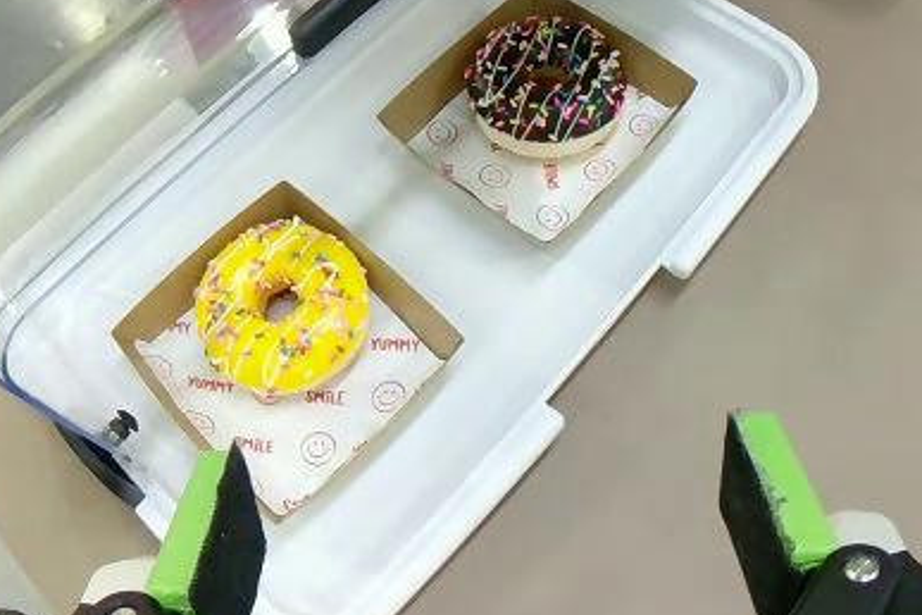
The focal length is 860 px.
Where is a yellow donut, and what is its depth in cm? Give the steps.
Pixel: (277, 358)
Endpoints: (204, 338), (363, 274)
Apparent size = sqrt((363 - 204)^2 + (338 - 274)^2) = 171 px
Real size: about 9.0 cm
Depth = focal length * real size / apparent size = 860 * 9.0 / 171 = 45.3 cm
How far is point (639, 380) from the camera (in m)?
0.440
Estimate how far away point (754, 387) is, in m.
0.434
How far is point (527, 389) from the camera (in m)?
0.431
